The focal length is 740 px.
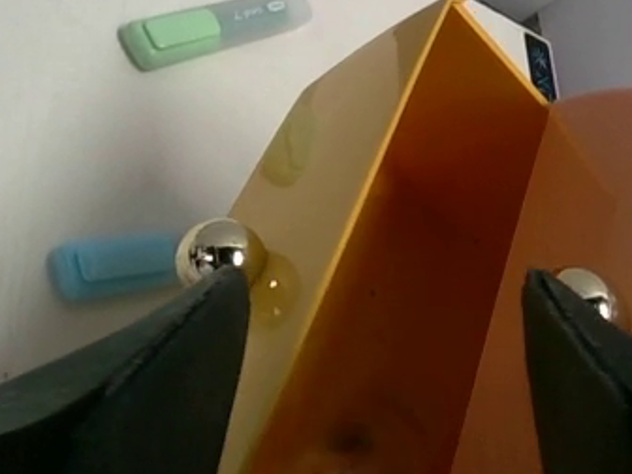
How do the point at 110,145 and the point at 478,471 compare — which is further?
the point at 110,145

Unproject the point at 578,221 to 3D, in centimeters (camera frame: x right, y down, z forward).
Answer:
(6.9, -0.4, 18.8)

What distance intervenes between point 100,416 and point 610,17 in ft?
1.975

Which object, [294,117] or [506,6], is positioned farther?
[506,6]

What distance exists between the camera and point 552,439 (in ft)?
0.398

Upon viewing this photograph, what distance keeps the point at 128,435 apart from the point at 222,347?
0.142ft

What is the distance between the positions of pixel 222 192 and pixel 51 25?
0.106 meters

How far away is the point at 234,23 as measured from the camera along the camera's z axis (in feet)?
1.263

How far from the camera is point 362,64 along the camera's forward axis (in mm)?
243

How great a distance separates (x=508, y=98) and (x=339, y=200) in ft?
0.312

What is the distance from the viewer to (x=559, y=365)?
0.115m

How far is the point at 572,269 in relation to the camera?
0.162 m

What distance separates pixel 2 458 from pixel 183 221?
0.936 ft

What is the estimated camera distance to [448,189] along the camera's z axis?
0.895 ft

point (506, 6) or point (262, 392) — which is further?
point (506, 6)

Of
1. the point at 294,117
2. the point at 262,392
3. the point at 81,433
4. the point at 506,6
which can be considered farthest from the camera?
the point at 506,6

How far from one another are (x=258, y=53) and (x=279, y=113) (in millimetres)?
36

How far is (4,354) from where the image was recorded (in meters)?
0.290

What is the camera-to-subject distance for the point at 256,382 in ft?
0.506

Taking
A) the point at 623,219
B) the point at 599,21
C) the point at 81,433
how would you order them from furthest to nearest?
the point at 599,21 > the point at 623,219 > the point at 81,433

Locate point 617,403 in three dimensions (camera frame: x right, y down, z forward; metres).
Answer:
(0.035, 0.019, 0.083)

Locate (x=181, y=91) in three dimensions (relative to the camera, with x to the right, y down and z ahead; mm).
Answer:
(-65, -72, 370)

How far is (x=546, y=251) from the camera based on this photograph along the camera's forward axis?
0.622 ft
